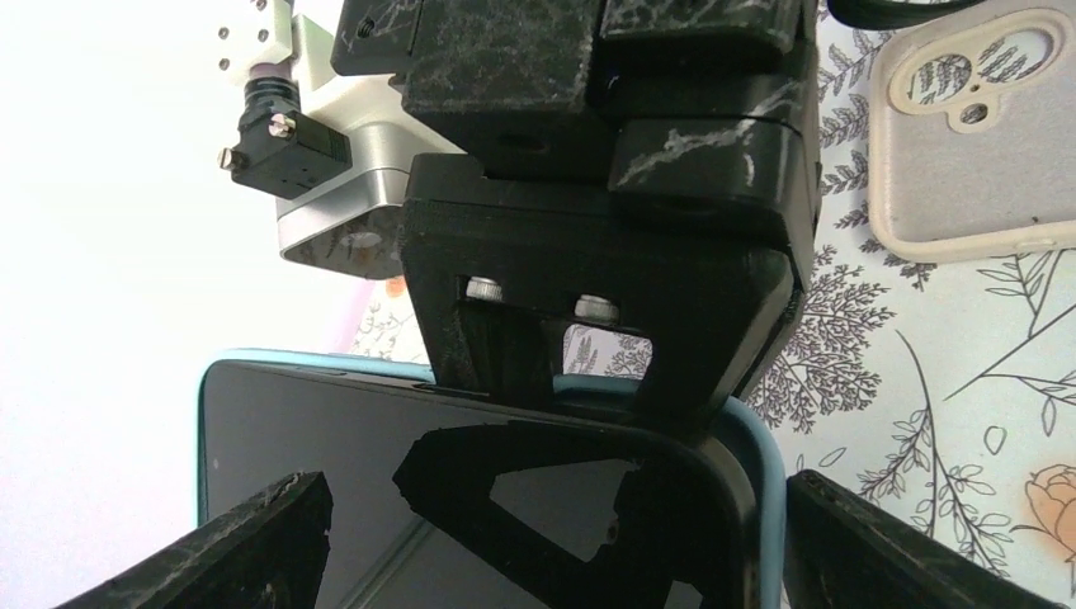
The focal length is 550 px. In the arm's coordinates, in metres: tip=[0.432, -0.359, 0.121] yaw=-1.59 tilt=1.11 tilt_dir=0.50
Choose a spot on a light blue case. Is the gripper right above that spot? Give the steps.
Light blue case: pixel (761, 458)
Spot straight below the gripper: (808, 526)
Error right in the picture ≈ 0.032 m, after correcting for the viewing angle (in raw pixels, the point is left of the landing spot)
Error up in the picture ≈ 0.004 m
Picture right, in the arm's axes = (cos(yaw), sin(yaw)) = (cos(-1.59), sin(-1.59)) = (-0.019, -1.000)
Picture up, in the arm's axes = (-sin(yaw), cos(yaw)) = (1.000, -0.019)
Move = error right * picture right + error up * picture up = 0.032 * (-0.019, -1.000) + 0.004 * (1.000, -0.019) = (0.003, -0.032) m
Target = tip + move = (0.432, -0.359) + (0.003, -0.032) = (0.435, -0.391) m
Length of the move = sqrt(0.003^2 + (-0.032)^2) = 0.032 m
Lined up (within 0.02 m)? 0.032 >= 0.02, so no
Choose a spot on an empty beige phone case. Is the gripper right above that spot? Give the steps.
Empty beige phone case: pixel (977, 141)
Spot straight below the gripper: (808, 526)
Error right in the picture ≈ 0.071 m
Error up in the picture ≈ 0.096 m
Picture right, in the arm's axes = (cos(yaw), sin(yaw)) = (cos(-1.59), sin(-1.59)) = (-0.019, -1.000)
Picture up, in the arm's axes = (-sin(yaw), cos(yaw)) = (1.000, -0.019)
Move = error right * picture right + error up * picture up = 0.071 * (-0.019, -1.000) + 0.096 * (1.000, -0.019) = (0.095, -0.073) m
Target = tip + move = (0.432, -0.359) + (0.095, -0.073) = (0.527, -0.432) m
Length of the move = sqrt(0.095^2 + (-0.073)^2) = 0.120 m
Lined up (within 0.02 m)? 0.120 >= 0.02, so no
